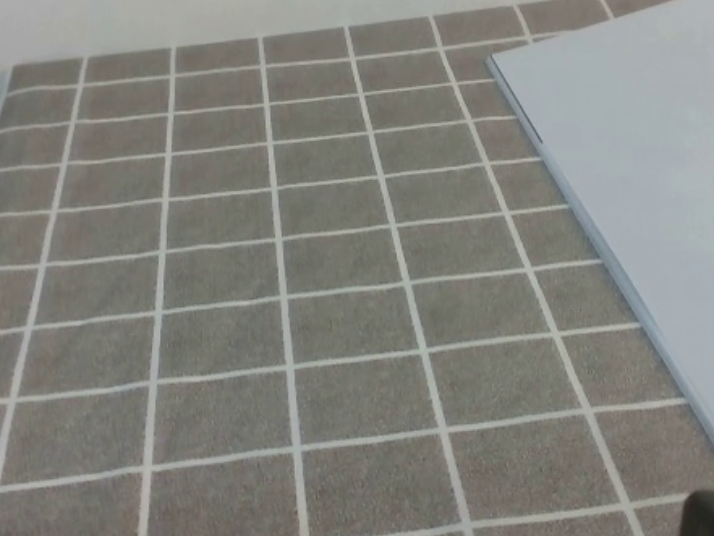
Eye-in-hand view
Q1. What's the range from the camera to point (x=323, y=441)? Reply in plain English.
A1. 12.8 inches.

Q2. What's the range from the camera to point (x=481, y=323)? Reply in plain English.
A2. 14.5 inches.

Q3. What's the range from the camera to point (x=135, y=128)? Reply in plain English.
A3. 19.6 inches.

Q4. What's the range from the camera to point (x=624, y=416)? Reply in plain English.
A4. 12.9 inches.

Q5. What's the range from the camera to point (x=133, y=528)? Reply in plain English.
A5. 11.9 inches.

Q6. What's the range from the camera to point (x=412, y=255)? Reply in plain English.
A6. 16.0 inches.

